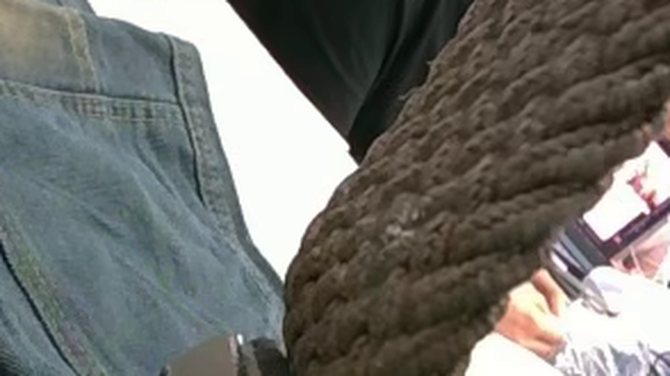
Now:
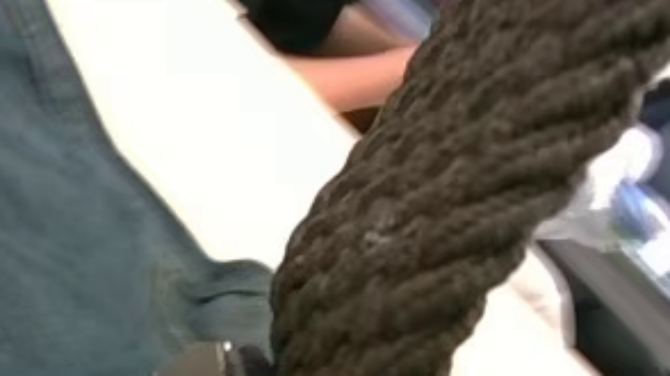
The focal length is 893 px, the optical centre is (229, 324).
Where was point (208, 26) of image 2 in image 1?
[325, 154]
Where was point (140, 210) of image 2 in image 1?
[267, 292]
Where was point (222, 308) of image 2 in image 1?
out of view
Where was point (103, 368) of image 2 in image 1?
out of view
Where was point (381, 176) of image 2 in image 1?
on the gripper
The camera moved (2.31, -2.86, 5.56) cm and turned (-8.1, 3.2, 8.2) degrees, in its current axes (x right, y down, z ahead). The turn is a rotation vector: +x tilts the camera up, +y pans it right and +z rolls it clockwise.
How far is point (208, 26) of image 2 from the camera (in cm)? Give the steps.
Same point in image 1: (325, 154)
Lens distortion: small
Without the rotation = (325, 154) rotated by (8.1, -3.2, -8.2) degrees = (242, 11)
Disparity in x = 242 - 208 = 34 px
Pixels from centre = 242 - 229 = 13 px
Depth = (focal length * move right - pixels from centre * move ahead) / disparity = (893 * 2.31 - 13 * 5.56) / 34 = (2062.83 - 72.28) / 34 = 1990.55 / 34 = 58.5 cm
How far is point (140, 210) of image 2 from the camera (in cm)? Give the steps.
Same point in image 1: (267, 292)
Lens distortion: small
Without the rotation = (267, 292) rotated by (8.1, -3.2, -8.2) degrees = (203, 163)
Disparity in x = 203 - 140 = 63 px
Pixels from centre = 203 - 229 = -26 px
Depth = (focal length * move right - pixels from centre * move ahead) / disparity = (893 * 2.31 - (-26) * 5.56) / 63 = (2062.83 - (-144.56)) / 63 = 2207.39 / 63 = 35.0 cm
